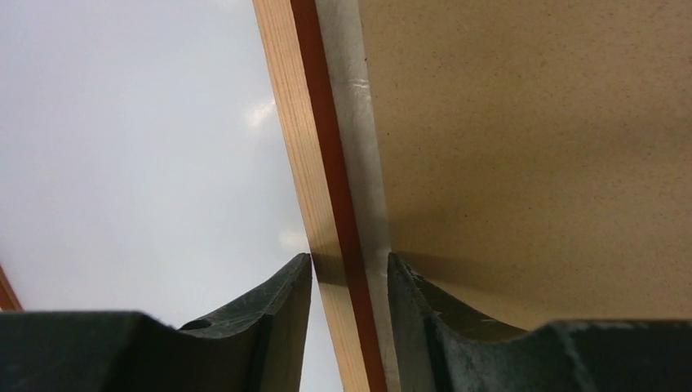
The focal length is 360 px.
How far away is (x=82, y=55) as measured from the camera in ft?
0.59

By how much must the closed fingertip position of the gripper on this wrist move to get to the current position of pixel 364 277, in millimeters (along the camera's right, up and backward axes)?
(7, -8, -12)

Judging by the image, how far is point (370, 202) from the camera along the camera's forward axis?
0.485 feet

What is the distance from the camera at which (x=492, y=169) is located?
125 millimetres

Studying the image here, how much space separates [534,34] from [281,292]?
108 mm

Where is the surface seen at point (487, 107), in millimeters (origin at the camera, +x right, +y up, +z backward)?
(45, 31, -119)

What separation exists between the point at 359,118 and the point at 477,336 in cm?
10.9

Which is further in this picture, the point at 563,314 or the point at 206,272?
the point at 206,272

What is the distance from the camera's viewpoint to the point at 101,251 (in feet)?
0.77

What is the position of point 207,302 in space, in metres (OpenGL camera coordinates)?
(-0.088, -0.061, -0.213)

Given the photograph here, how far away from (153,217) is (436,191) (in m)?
0.16

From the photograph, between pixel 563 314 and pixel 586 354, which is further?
pixel 563 314

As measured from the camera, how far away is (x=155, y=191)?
0.640ft

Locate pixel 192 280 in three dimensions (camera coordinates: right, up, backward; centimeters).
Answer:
(-9.6, -4.8, -21.1)

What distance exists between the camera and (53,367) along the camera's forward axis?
0.100ft

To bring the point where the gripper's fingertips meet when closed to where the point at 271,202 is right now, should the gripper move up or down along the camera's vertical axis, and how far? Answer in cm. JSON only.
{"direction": "up", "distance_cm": 2.5}

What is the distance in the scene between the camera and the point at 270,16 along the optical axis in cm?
12.0

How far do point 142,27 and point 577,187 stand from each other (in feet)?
0.63

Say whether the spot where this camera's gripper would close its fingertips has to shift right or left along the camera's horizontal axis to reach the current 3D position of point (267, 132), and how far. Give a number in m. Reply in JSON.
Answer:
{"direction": "left", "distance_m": 0.036}

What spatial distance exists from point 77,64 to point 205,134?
0.09 meters

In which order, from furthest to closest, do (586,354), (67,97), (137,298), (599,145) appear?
(137,298), (67,97), (599,145), (586,354)

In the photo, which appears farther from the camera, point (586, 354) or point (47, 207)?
point (47, 207)

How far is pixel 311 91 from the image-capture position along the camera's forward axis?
4.96 inches

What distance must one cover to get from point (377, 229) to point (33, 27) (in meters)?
0.21

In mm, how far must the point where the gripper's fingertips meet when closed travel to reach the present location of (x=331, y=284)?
12

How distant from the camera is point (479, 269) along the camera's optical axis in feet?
0.46

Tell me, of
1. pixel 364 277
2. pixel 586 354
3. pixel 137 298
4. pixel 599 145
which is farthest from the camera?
pixel 137 298
